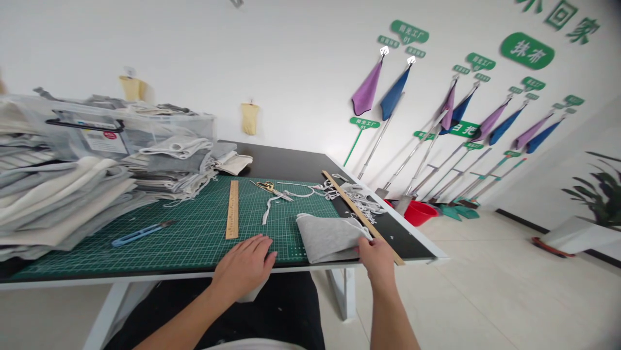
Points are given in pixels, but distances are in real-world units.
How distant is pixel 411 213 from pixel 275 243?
6.646 feet

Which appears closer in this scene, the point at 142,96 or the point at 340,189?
the point at 340,189

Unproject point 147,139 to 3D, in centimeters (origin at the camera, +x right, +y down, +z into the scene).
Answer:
(-63.0, -17.8, 58.4)

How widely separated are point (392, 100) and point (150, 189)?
5.714ft

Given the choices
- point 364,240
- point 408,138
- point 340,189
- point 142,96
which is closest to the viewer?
point 364,240

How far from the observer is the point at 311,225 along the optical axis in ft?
1.316

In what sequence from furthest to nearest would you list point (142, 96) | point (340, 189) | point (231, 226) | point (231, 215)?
point (142, 96) > point (340, 189) > point (231, 215) > point (231, 226)

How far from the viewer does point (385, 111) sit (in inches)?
53.09

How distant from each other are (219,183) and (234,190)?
0.094 meters

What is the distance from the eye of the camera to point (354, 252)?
0.370m

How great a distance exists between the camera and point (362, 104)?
4.065 ft

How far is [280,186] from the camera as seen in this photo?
2.188 ft

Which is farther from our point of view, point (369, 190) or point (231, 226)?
point (369, 190)

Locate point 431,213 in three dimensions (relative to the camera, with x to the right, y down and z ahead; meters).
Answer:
(1.450, 0.610, 1.736)

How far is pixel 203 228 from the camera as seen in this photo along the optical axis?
0.378m

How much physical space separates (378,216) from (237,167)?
2.225ft

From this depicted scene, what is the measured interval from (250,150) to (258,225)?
3.825ft

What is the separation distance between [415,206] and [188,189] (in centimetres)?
220.8

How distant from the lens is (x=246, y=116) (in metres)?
1.225

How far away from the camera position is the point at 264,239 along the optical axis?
34.5cm

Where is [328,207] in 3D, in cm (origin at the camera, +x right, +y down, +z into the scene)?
(8.0, 17.1, 57.0)

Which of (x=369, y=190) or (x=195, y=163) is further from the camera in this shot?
(x=369, y=190)

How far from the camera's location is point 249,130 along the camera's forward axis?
1.285 metres
